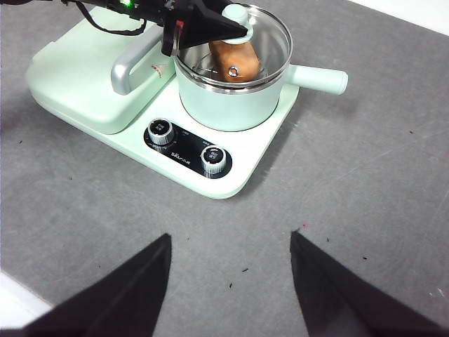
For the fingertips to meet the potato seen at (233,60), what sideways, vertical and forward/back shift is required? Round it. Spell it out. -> Zero centimetres right / five centimetres up / thirty-three centimetres forward.
